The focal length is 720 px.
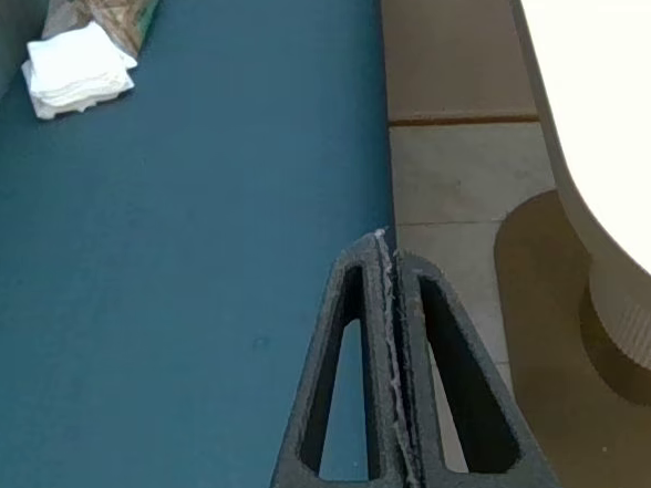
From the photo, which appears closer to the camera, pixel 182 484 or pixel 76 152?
pixel 182 484

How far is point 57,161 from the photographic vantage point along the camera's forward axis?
866 mm

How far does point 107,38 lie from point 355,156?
40.2cm

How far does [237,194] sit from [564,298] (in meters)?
0.69

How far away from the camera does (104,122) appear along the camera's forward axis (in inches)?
36.02

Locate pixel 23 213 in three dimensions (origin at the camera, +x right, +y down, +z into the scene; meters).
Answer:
(-0.336, -0.034, 0.806)

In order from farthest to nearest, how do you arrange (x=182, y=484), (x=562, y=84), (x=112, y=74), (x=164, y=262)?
1. (x=112, y=74)
2. (x=164, y=262)
3. (x=182, y=484)
4. (x=562, y=84)

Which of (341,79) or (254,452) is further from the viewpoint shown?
(341,79)

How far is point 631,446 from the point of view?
105.4 cm

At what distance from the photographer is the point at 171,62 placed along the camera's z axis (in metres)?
1.00

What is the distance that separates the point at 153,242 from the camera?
758 mm

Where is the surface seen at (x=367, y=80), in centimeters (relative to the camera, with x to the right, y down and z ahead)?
(5.3, -21.0, 95.1)

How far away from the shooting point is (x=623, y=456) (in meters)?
1.04

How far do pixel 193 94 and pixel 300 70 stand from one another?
0.14 m

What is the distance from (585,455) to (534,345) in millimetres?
204

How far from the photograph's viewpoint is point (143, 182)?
0.83m

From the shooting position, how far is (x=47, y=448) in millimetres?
595

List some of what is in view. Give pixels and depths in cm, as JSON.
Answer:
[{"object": "blue bench seat", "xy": [138, 326], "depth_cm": 68.0}]
